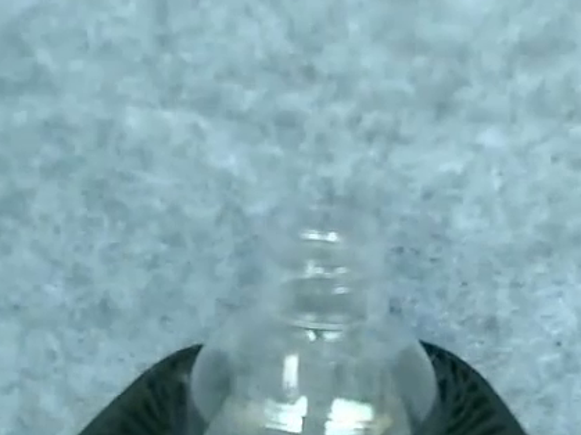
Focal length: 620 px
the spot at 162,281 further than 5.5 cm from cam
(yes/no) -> yes
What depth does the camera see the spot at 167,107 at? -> ~10.4 cm
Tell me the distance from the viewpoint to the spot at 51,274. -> ~11.5 cm
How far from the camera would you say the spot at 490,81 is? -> ~10.0 cm
